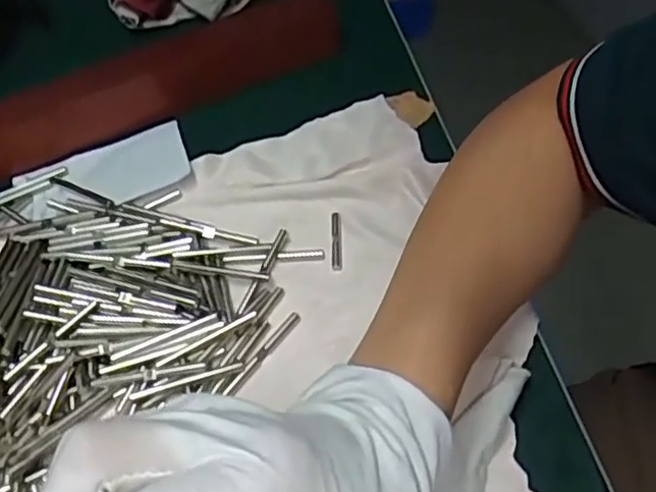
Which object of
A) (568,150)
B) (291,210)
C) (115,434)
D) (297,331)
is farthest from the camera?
(291,210)

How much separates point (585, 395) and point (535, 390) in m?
0.23

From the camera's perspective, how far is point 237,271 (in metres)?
0.35

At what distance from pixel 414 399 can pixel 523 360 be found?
0.309 feet

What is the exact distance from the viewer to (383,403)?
0.24m

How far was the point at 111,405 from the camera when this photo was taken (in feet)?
1.07

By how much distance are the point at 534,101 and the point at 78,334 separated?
24.8 cm

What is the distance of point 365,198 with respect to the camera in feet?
1.22

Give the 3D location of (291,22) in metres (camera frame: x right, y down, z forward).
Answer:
(-0.023, -0.145, 0.445)

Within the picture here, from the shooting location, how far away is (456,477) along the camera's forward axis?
0.28m

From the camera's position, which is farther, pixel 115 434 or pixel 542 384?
pixel 542 384

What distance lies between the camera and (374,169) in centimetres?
37.8

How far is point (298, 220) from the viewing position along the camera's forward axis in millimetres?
374

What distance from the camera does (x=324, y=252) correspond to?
0.36 meters

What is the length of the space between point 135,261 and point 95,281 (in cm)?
2.2

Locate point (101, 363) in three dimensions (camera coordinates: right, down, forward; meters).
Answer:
(-0.109, 0.056, 0.331)

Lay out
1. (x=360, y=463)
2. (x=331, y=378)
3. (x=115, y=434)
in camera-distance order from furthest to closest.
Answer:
(x=331, y=378) > (x=360, y=463) > (x=115, y=434)

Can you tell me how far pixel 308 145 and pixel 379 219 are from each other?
0.07 metres

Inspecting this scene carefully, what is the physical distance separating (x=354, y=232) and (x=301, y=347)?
0.232 feet

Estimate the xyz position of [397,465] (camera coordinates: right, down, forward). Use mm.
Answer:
(22, 69, 217)

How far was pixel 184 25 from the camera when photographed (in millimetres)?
465

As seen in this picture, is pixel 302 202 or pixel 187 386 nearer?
pixel 187 386

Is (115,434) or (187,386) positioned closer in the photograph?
(115,434)
